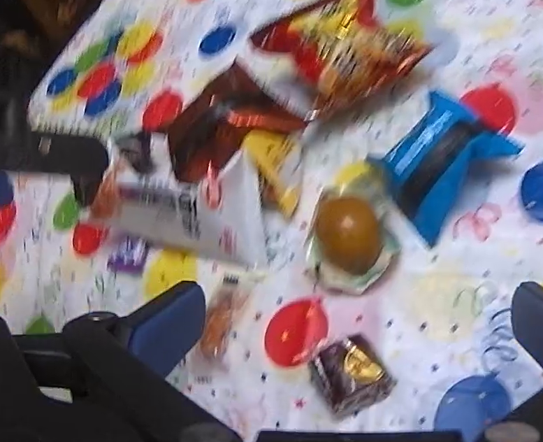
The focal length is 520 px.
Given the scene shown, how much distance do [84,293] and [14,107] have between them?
0.775 ft

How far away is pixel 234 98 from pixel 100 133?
6.80 inches

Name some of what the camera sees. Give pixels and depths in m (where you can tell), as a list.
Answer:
- small dark square sweet (352,377): 0.246 m
- blue packet (443,162): 0.273 m
- clear wrapper (349,232)
- little orange-brown packet (224,323): 0.309 m

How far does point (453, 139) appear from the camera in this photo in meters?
0.271

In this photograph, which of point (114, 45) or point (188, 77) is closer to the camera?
point (188, 77)

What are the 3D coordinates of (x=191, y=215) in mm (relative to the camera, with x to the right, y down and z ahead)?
(-48, -3, 312)

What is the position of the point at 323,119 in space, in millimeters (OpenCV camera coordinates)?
(37, -72, 366)

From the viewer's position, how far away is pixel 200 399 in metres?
0.291

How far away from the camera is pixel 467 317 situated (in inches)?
10.24

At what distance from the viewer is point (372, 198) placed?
307 mm

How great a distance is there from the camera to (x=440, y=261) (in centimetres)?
28.2

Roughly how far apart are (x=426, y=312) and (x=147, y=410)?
0.745ft

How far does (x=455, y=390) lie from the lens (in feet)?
0.798

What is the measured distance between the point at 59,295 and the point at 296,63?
24.5 cm

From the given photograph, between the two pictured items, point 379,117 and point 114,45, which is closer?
point 379,117

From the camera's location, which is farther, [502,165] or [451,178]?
[502,165]

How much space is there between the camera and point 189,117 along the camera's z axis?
35.1 cm

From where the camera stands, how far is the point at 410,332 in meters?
0.268
